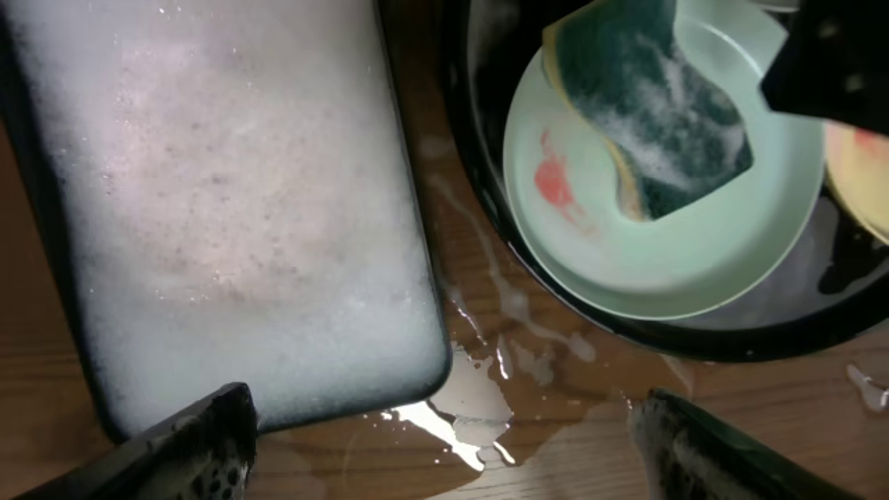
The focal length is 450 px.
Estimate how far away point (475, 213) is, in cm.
26.9
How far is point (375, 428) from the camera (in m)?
0.282
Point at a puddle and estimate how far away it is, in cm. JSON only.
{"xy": [472, 403], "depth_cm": 28.4}
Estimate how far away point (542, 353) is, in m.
0.282
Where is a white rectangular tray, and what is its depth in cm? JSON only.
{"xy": [222, 209], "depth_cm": 24.5}
